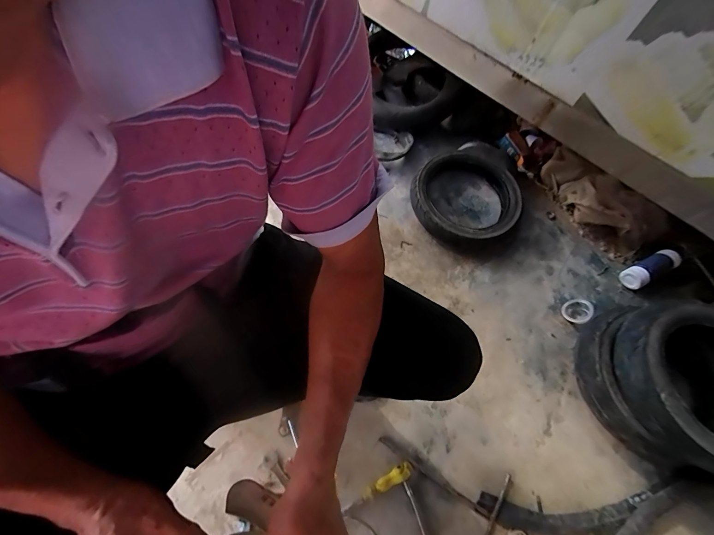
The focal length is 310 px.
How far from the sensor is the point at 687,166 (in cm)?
70.0

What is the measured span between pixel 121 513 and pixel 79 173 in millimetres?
311

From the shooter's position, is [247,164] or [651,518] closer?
[247,164]

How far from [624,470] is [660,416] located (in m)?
0.185

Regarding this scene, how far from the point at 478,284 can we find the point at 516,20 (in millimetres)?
672

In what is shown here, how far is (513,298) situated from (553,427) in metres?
0.339

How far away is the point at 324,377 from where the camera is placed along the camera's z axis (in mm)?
337

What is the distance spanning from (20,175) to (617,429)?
1082mm

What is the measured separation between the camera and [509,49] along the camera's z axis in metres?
0.815

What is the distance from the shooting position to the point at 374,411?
77.4 cm

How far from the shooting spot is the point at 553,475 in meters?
0.731

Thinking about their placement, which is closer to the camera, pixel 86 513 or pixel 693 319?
pixel 86 513

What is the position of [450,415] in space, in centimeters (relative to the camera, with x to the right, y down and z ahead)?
(23.2, 36.7, 77.3)

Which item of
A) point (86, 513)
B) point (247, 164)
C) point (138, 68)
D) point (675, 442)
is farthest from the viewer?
point (675, 442)

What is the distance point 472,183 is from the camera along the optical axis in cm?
111.5

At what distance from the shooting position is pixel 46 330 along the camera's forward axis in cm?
26.6

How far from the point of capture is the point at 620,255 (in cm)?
97.6

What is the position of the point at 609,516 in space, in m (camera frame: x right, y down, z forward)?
(0.560, 0.553, 0.693)

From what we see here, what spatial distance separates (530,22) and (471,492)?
1109mm

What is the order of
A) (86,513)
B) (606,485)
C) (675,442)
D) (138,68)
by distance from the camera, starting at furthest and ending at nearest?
(606,485) > (675,442) > (86,513) > (138,68)

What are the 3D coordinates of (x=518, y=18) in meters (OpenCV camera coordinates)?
(0.387, -0.596, 0.749)

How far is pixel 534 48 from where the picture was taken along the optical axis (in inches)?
30.82
